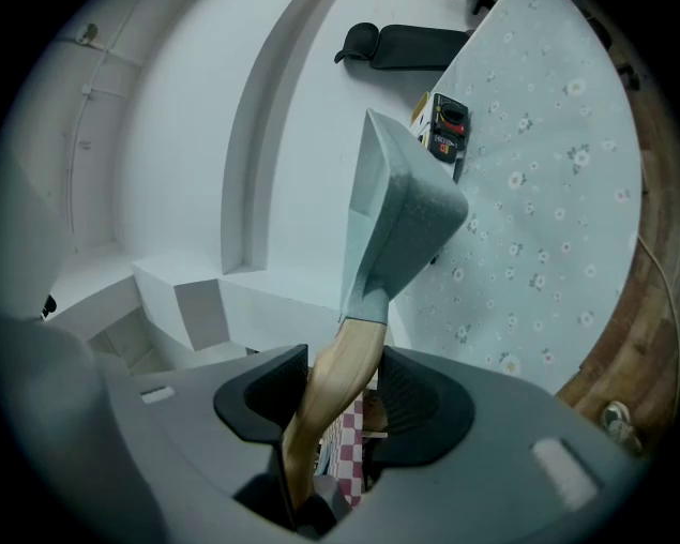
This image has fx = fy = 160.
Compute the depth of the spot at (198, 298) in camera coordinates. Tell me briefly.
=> Maybe 58.3 centimetres.
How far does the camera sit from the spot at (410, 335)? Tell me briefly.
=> Estimated at 31.0 centimetres.
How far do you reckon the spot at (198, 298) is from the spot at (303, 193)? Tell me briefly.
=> roughly 66.4 centimetres
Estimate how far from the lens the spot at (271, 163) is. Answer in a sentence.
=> The camera is 60.8 centimetres from the spot at (271, 163).
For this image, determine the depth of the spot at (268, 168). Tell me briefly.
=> Close to 61.7 centimetres.
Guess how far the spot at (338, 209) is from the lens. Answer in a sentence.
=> The camera is 65.9 centimetres from the spot at (338, 209).
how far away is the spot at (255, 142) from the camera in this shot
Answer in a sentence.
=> The depth is 57.4 centimetres.
